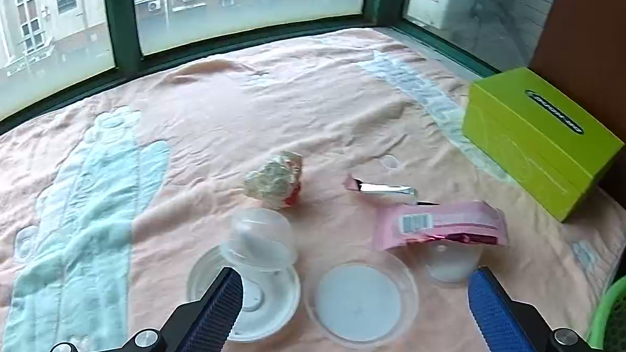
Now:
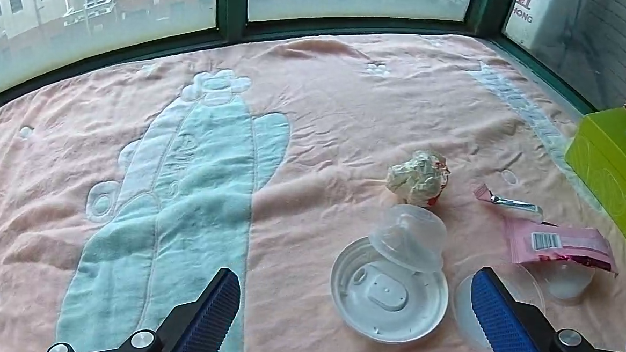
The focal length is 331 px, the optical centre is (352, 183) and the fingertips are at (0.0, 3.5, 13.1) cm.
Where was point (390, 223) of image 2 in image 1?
[233, 229]
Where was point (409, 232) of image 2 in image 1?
[248, 235]
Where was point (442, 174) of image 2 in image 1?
[291, 173]
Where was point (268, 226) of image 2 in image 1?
[146, 246]
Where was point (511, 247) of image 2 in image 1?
[377, 235]
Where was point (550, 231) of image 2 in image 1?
[423, 211]
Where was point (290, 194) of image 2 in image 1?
[162, 215]
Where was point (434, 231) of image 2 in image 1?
[278, 230]
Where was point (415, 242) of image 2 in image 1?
[255, 243]
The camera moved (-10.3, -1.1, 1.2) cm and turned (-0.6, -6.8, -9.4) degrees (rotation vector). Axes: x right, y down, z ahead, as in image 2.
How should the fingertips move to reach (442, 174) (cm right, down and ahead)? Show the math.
In image 1: (291, 173)
Lens distortion: small
Corrected for the turn = (291, 173) rotated by (0.6, 6.8, 9.4) degrees = (333, 163)
Disparity in x = 333 - 442 = -109 px
Pixels from centre = 333 - 352 = -19 px
Depth = (focal length * move right - pixels from centre * move ahead) / disparity = (331 * (-10.3) - (-19) * 1.2) / (-109) = (-3409.3 - (-22.8)) / (-109) = -3386.5 / (-109) = 31.1 cm
Right of the camera: about 8.6 cm
Down from the camera: about -0.9 cm
Offset = (right, down, depth) - fingertips = (8.6, -0.9, 31.1) - (0.0, 3.5, 13.1) = (8.6, -4.4, 18.0) cm
Between the fingers? no
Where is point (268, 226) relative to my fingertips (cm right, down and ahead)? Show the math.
In image 1: (146, 246)
Lens distortion: too large to triangulate
Depth by eye: about 28.8 cm
Right of the camera: about -7.5 cm
Down from the camera: about 3.8 cm
Offset = (right, down, depth) - fingertips = (-7.5, 3.8, 28.8) - (0.0, 3.5, 13.1) = (-7.5, 0.3, 15.7) cm
Between the fingers? no
